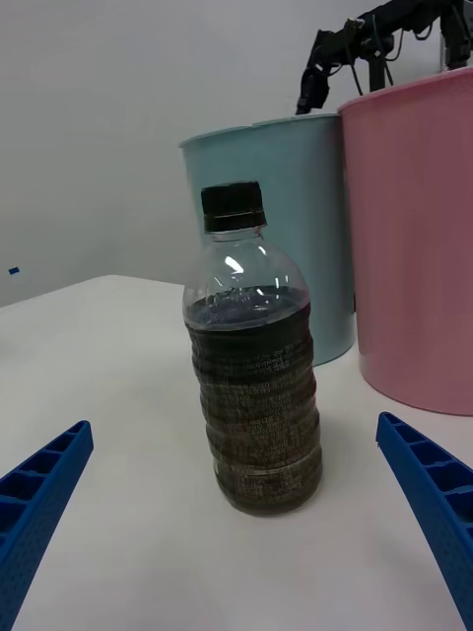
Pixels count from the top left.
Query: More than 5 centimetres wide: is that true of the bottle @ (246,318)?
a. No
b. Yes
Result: b.
